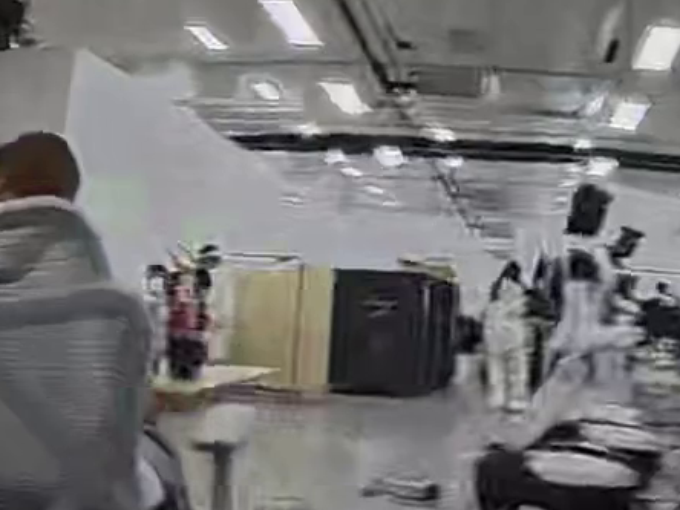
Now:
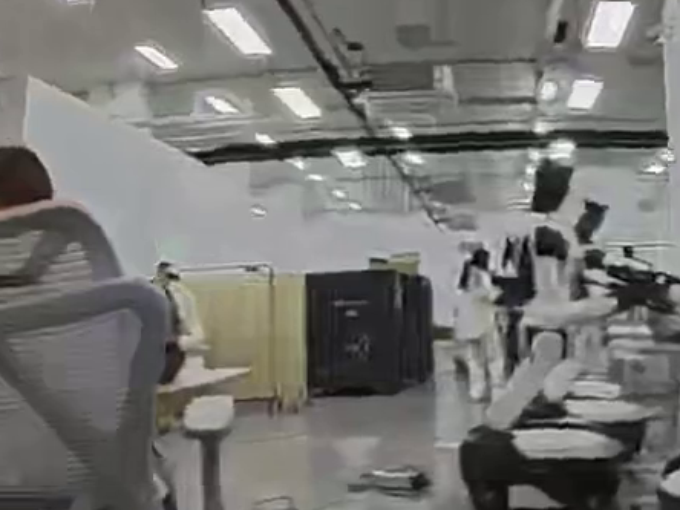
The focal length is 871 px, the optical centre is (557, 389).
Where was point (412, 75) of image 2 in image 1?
[459, 80]
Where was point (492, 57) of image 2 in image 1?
[540, 69]
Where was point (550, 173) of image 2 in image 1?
[589, 194]
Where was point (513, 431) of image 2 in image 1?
[529, 452]
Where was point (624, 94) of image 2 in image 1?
[669, 117]
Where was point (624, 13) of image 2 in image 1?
[676, 37]
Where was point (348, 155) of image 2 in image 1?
[388, 153]
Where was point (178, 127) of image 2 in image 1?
[221, 109]
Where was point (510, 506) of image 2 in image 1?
out of view
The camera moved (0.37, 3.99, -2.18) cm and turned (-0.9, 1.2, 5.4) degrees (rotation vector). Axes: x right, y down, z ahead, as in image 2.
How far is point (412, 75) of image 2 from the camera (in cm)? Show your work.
In image 1: (459, 80)
Lens distortion: too large to triangulate
Depth by eye ≈ 761.5 cm
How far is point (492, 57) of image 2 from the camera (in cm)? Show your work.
In image 1: (540, 69)
Lens distortion: too large to triangulate
Depth by eye ≈ 763.8 cm
